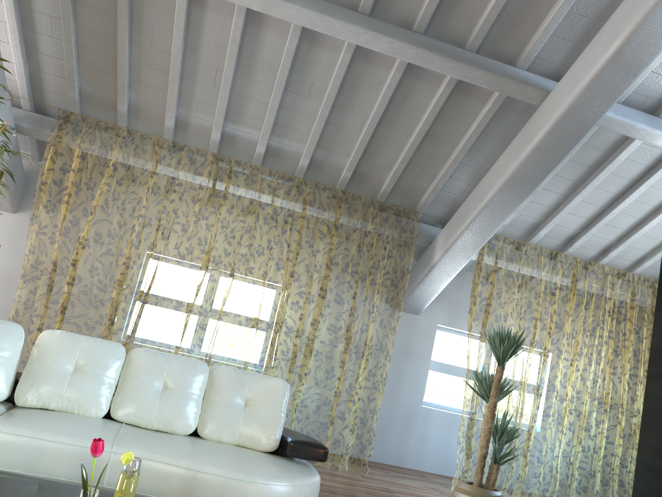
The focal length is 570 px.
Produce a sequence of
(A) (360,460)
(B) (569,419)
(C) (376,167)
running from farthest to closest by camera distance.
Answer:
(B) (569,419) → (A) (360,460) → (C) (376,167)

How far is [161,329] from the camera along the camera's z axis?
10.6 metres

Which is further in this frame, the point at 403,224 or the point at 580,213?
the point at 403,224

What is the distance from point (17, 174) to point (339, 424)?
687 cm

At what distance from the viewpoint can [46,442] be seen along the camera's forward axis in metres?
2.61

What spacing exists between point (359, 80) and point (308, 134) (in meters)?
0.77

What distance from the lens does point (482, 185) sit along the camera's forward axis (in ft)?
16.4

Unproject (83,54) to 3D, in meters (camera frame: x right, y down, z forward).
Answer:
(-2.06, -1.62, 4.77)

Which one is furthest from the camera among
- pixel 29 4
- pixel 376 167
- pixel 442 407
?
pixel 442 407

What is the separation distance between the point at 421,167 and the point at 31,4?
11.5 ft

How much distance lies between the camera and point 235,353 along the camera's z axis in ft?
35.2

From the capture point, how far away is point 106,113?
17.3ft

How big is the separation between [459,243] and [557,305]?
808cm

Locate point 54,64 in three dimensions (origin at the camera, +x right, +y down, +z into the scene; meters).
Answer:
(-2.36, -1.57, 4.89)

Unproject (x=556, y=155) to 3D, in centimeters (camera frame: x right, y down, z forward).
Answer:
(172, -71, 438)

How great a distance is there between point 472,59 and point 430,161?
1257 millimetres

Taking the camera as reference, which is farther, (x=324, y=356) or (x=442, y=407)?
(x=324, y=356)

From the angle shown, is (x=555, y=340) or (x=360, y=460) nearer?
(x=360, y=460)

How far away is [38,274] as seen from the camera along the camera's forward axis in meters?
10.7

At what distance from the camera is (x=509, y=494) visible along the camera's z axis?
432 inches

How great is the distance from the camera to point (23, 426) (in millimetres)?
2639

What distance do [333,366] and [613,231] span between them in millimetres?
6263

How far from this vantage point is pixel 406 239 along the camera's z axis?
11.5m
